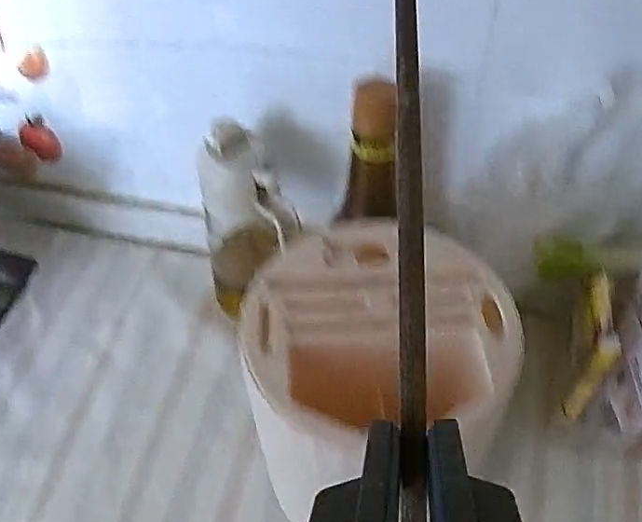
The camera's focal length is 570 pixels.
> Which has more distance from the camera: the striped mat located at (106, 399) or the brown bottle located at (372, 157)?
The striped mat
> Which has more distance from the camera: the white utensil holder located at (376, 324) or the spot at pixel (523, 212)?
The spot at pixel (523, 212)
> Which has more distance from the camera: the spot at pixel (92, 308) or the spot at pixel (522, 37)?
The spot at pixel (92, 308)
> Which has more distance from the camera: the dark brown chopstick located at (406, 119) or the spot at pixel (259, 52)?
The spot at pixel (259, 52)
